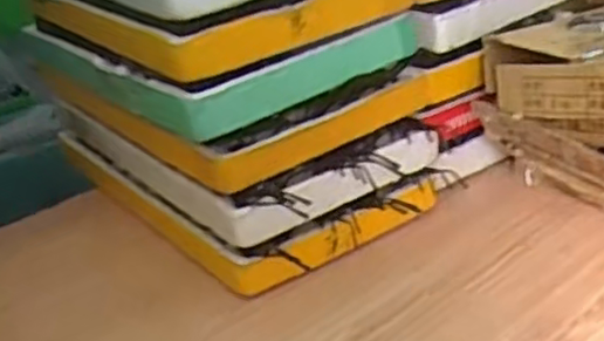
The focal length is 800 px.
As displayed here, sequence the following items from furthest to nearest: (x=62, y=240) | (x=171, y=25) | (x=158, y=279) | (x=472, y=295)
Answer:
(x=62, y=240), (x=158, y=279), (x=472, y=295), (x=171, y=25)

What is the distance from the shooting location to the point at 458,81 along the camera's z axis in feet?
4.04

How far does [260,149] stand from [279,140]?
0.04 metres

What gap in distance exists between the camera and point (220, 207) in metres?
1.10

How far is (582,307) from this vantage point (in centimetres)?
99.0

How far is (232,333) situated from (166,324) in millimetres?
93

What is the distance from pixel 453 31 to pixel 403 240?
328 mm

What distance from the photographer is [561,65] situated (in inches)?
44.57

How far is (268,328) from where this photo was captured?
41.18 inches

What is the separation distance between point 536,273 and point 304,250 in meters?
0.32

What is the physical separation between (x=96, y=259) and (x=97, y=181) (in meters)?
0.29

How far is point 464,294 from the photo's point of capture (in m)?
1.06

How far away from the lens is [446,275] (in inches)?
43.87

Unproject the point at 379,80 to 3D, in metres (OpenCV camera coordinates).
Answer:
(0.114, -0.132, 1.179)

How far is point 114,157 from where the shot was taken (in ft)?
4.67

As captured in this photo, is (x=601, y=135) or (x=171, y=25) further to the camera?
(x=601, y=135)

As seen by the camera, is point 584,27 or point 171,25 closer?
point 171,25

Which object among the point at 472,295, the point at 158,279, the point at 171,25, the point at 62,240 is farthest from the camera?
the point at 62,240

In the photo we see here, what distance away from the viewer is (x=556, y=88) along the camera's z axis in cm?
115.4

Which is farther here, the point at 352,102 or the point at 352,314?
the point at 352,102

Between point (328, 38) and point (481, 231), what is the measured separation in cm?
37.5

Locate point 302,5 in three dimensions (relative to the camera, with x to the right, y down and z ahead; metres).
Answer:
(0.001, -0.214, 1.043)

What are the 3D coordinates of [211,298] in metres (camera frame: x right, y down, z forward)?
(-0.125, 0.176, 1.112)
